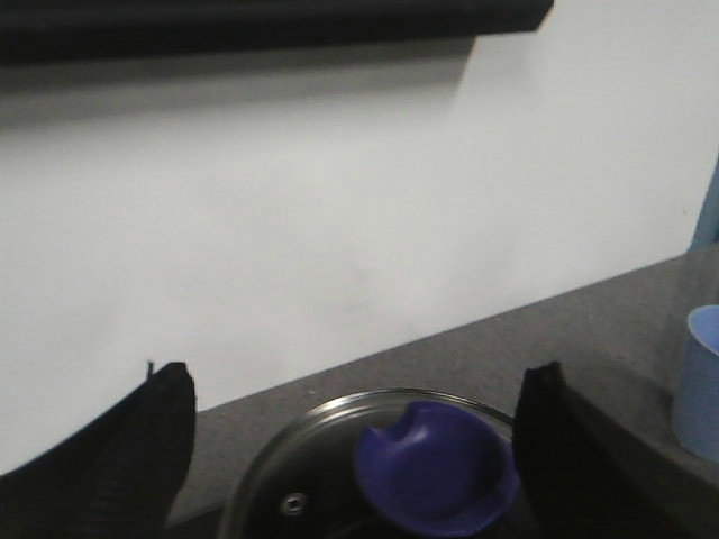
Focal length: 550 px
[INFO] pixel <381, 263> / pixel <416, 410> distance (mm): 284
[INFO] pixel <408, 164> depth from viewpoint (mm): 479
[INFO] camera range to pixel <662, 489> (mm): 70
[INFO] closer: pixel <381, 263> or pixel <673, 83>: pixel <381, 263>
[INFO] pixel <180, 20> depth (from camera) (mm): 281
